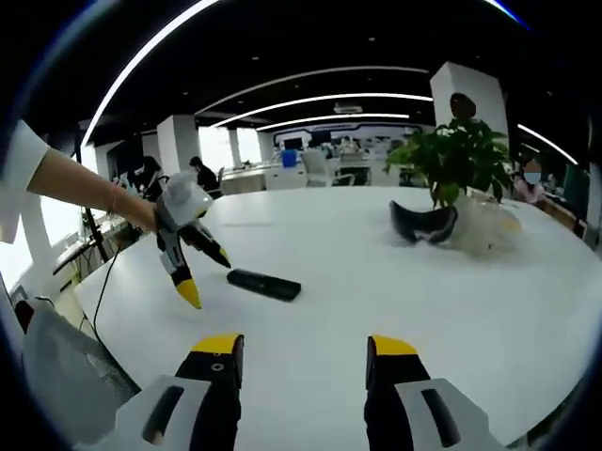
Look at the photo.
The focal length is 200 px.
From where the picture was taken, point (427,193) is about 0.827 m away.
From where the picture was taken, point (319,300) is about 0.299 m away.
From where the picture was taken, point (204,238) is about 0.324 m away.
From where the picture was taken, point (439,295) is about 0.256 m away.
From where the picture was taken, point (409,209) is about 0.635 m away.
